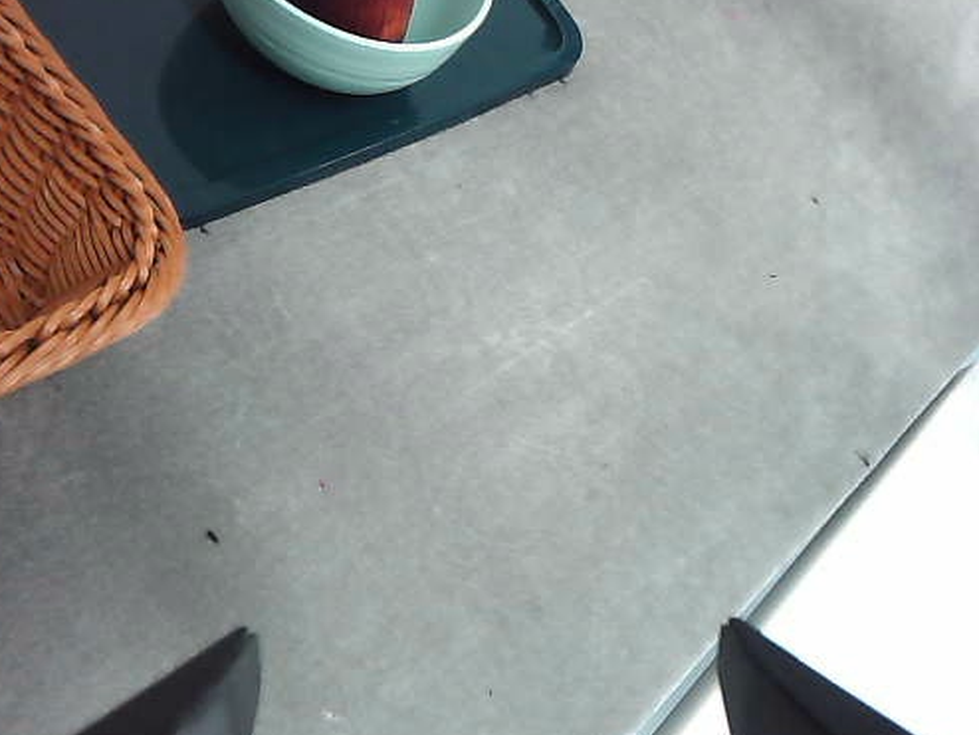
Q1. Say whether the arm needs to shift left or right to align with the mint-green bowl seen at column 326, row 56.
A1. left

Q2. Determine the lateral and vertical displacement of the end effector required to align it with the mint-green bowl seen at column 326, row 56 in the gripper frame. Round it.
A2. 0.06 m to the left, 0.09 m up

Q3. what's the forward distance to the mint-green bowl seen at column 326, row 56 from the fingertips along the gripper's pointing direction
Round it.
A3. roughly 0.27 m

